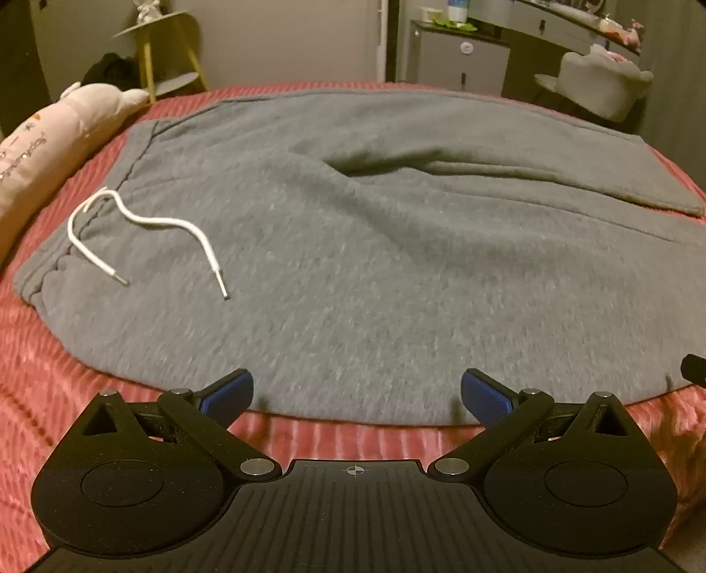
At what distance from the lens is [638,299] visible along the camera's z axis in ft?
0.781

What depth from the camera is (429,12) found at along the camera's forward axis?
1.144 metres

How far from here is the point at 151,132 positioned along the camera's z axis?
1.263ft

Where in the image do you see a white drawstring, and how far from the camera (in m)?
(148, 220), 0.250 m

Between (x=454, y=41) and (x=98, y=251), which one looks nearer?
(x=98, y=251)

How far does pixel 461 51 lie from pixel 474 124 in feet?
3.543

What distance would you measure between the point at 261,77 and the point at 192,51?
0.456m

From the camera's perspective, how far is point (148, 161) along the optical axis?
0.340 metres

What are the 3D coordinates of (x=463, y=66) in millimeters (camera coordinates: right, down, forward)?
(458, -982, 1138)

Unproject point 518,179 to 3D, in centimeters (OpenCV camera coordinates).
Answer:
(18.1, -13.0, 32.9)

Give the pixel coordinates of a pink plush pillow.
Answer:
(58, 132)

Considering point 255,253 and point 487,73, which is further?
point 487,73

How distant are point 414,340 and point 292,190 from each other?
0.168 m

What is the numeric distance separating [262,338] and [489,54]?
1.500 m

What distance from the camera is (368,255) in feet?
0.826

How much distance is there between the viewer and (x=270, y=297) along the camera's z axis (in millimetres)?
224

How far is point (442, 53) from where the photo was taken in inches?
43.53

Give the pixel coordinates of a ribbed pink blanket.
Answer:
[53,352]

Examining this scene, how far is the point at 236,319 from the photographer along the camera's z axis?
0.211 m

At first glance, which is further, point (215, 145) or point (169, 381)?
point (215, 145)
